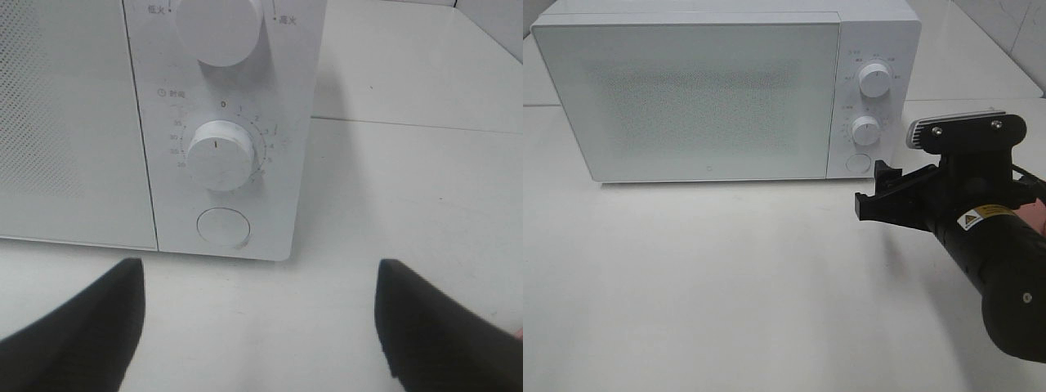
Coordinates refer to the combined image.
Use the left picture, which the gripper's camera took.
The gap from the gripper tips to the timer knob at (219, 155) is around 0.109m.
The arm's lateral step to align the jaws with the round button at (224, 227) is 0.022m to the left.
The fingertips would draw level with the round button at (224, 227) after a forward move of 0.143m.
